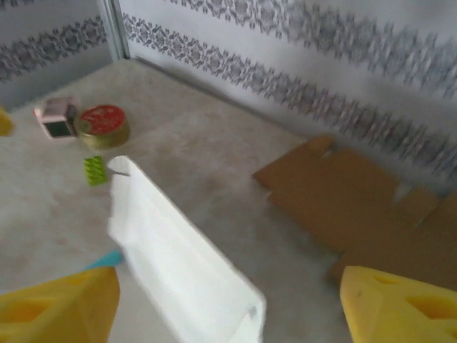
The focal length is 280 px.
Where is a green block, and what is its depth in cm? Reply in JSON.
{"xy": [94, 171], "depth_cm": 49.9}
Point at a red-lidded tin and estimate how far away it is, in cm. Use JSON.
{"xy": [104, 125], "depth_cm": 53.9}
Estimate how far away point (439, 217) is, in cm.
46.4
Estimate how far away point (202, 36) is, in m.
0.634
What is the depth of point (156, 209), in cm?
28.9
